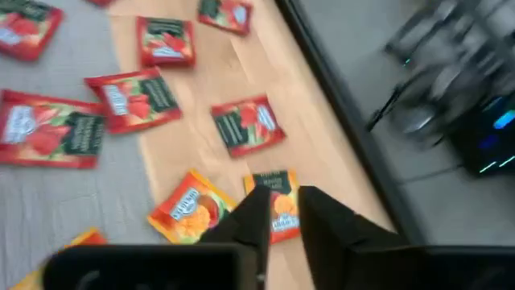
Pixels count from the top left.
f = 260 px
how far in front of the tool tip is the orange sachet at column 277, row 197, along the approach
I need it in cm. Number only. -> 15.5
